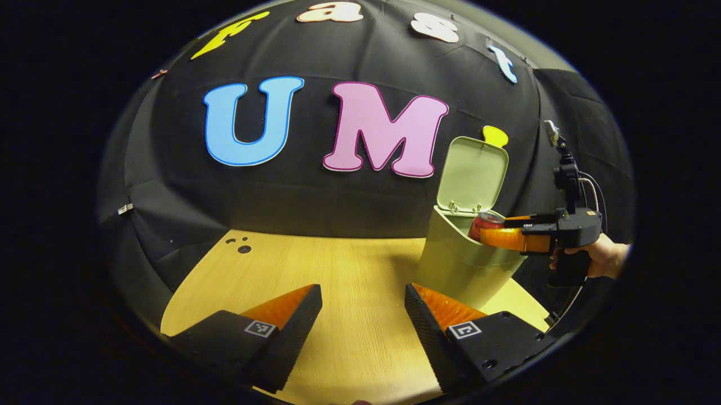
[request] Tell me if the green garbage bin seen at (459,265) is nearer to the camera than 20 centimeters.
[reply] no
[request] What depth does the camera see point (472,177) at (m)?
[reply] approx. 0.376 meters
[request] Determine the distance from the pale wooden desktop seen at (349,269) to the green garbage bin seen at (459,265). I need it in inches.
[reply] approx. 14.0 inches
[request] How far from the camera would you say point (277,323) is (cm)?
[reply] approx. 7.7 centimeters
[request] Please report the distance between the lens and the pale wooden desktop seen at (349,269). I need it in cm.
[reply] approx. 53.3 centimeters
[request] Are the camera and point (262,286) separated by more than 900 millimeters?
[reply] no
